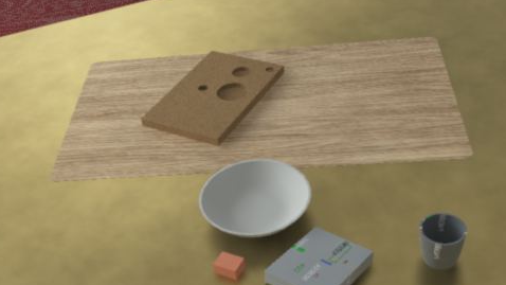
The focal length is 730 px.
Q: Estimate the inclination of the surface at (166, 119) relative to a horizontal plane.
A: 2 deg
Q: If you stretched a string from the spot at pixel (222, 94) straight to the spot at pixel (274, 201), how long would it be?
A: 269 mm
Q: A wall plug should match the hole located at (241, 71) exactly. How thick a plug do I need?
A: 30 mm
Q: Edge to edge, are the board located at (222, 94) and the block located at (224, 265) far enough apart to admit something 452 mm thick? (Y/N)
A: N
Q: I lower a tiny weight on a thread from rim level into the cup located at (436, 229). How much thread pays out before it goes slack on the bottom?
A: 39 mm
